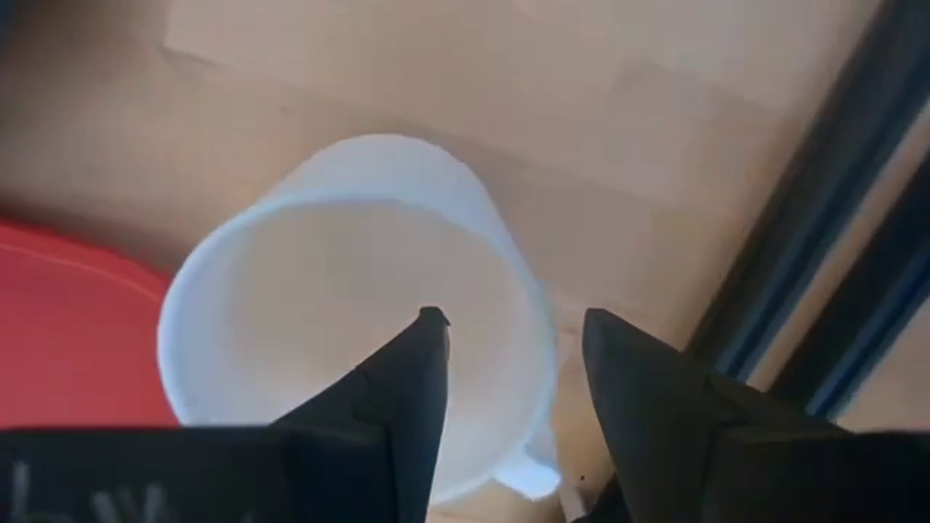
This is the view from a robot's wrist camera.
<question>Compute the distance along the gripper's forward axis from the finger tips to the white mug. Tell me briefly.</question>
<answer>Approximately 8.3 cm.</answer>
<question>How far left or right should I steer the arm to line up with the white mug? Answer in a sentence.</question>
<answer>It's 4.7 cm to the left.</answer>
